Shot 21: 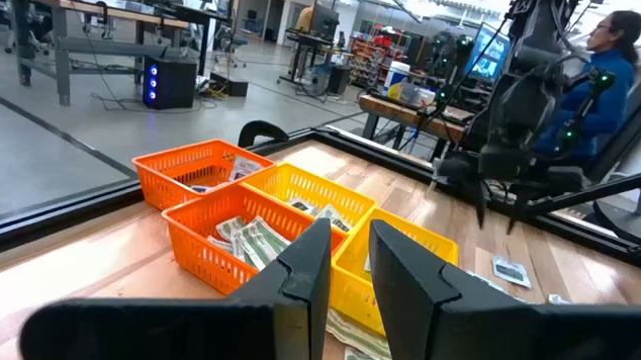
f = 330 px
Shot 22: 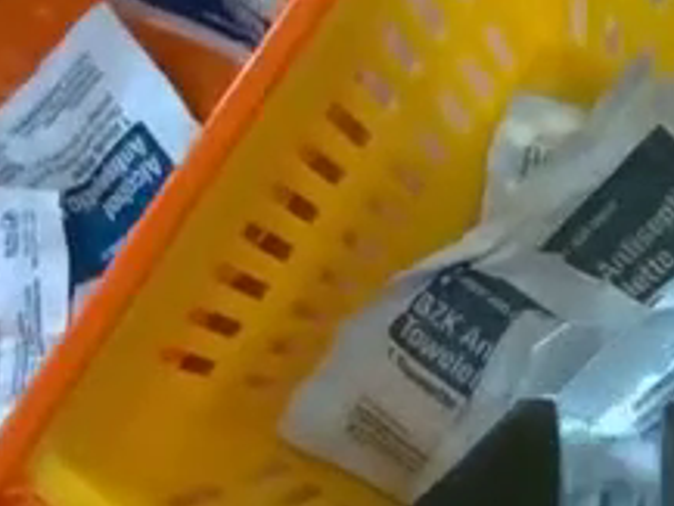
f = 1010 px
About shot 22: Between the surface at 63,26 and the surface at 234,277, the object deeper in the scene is the surface at 63,26.
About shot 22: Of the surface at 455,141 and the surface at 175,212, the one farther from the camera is the surface at 455,141.
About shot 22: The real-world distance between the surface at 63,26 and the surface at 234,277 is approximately eight centimetres.
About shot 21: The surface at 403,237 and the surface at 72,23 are three hundred forty-seven centimetres apart.
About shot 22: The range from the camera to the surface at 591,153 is sixteen centimetres.
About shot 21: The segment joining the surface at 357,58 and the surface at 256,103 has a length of one hundred forty-three centimetres.
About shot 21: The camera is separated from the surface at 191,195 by thirty-six centimetres.
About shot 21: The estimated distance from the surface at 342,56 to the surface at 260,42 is one hundred thirty-one centimetres.
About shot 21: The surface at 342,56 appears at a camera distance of four hundred two centimetres.
